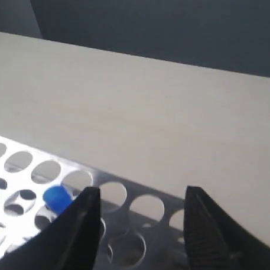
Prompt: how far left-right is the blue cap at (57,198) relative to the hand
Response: left: 4.2 cm

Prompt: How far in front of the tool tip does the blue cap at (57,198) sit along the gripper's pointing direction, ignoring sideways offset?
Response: approx. 2.1 cm

